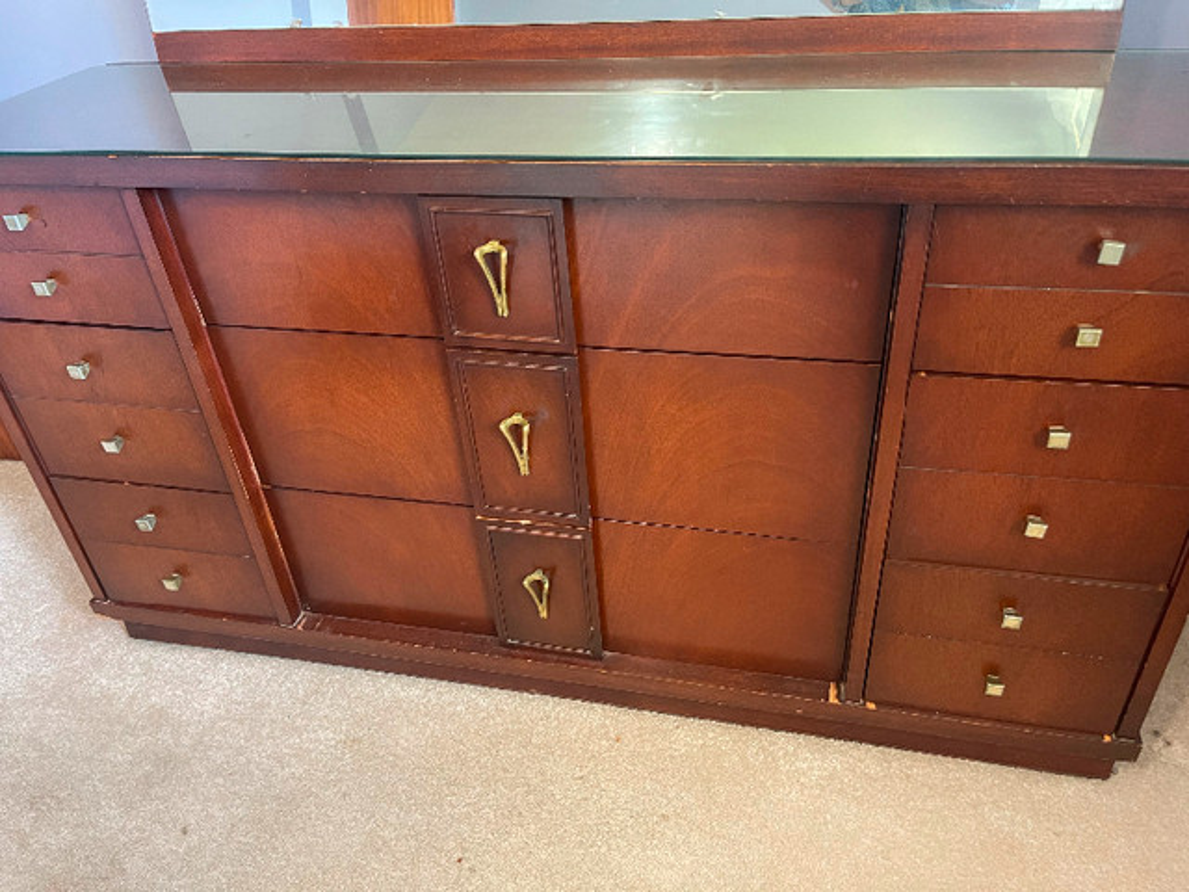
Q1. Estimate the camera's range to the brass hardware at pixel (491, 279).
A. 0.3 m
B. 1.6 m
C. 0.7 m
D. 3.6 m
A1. B.

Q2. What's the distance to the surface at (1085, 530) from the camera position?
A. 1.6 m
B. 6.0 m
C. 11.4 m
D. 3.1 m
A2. A.

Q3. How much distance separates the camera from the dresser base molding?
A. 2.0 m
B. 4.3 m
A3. A.

